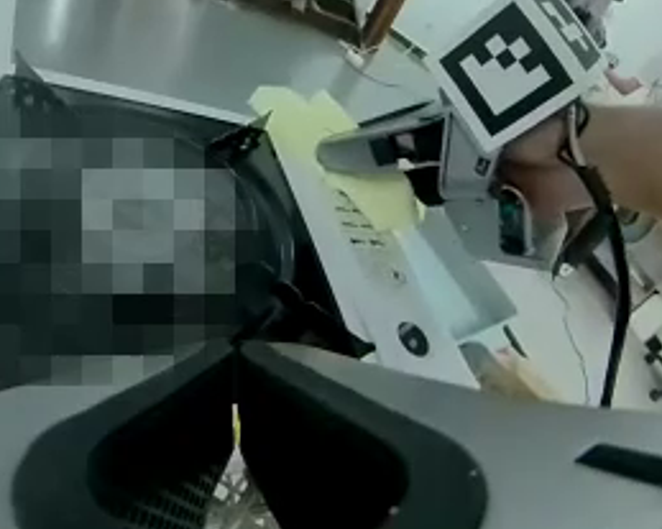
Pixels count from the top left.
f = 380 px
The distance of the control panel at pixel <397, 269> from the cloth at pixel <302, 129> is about 13.8 cm.
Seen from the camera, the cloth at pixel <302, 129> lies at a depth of 31.1 cm.
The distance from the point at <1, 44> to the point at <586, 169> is 97.5 cm.
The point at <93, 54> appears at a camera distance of 129.2 cm.
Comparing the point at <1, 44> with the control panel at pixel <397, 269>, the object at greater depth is the point at <1, 44>.
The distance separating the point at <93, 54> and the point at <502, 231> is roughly 176.7 cm.
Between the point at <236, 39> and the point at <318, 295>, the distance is 226.4 cm.
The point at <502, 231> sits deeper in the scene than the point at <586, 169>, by 3.8 cm.
